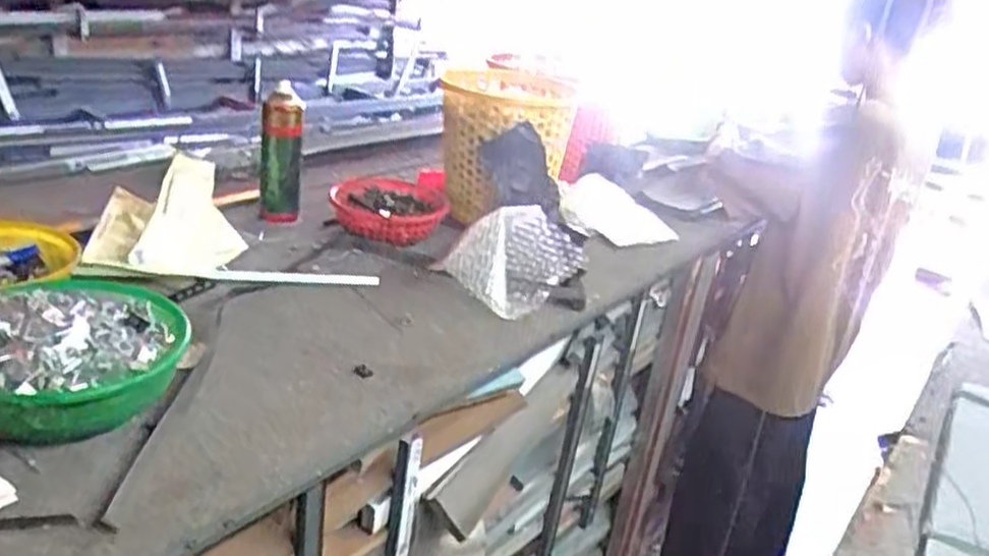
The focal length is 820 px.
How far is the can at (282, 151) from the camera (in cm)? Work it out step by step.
Opposite edges: (285, 80), (277, 223)
Real size ≈ 23.7 cm
Apparent size = sqrt((285 - 277)^2 + (223 - 80)^2) = 143 px
Depth = focal length * real size / apparent size = 820 * 23.7 / 143 = 135.9 cm
